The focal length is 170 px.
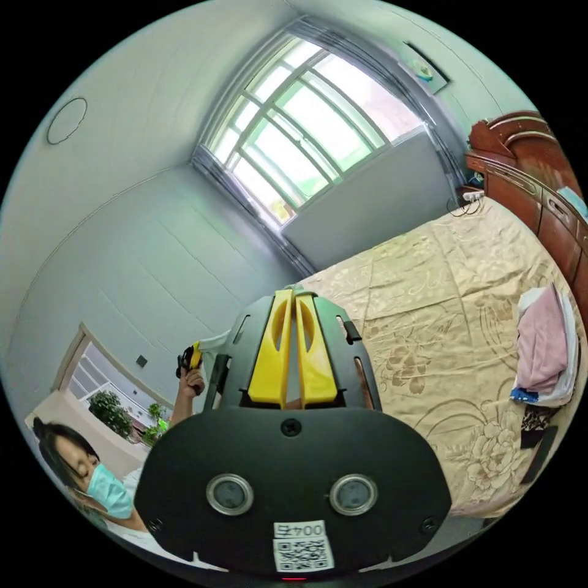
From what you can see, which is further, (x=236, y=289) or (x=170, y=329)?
(x=236, y=289)

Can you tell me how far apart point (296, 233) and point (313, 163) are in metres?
1.047

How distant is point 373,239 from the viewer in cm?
195.0

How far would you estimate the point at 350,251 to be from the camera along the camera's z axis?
2.242 m

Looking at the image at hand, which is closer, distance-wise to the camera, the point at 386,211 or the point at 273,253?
the point at 386,211

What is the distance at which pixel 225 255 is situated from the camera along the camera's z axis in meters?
2.192

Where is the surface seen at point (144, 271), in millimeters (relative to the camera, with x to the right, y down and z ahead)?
(-1736, -311, 1485)

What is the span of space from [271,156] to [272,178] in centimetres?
32.3

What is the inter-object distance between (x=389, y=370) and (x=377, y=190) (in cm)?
184.2

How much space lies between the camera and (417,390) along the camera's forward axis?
1.586 feet

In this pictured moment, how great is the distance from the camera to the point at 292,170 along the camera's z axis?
1920 mm

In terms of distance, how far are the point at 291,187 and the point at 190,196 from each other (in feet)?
4.919

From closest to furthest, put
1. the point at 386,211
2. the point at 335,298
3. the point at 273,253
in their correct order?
1. the point at 335,298
2. the point at 386,211
3. the point at 273,253

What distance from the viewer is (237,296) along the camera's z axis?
7.166 feet

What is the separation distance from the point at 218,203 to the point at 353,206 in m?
1.969

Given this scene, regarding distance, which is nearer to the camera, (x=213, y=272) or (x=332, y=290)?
(x=332, y=290)

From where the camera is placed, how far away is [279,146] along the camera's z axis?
1.692m

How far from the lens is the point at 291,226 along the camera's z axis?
243.4 centimetres

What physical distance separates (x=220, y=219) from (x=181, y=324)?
158.7 cm

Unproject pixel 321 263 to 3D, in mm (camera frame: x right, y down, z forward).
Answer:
(403, -555, 2638)

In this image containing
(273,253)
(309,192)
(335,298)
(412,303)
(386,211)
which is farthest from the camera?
(273,253)

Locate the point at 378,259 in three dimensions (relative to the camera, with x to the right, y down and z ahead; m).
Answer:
(0.666, -0.318, 1.264)

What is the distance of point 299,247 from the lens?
262.4 centimetres
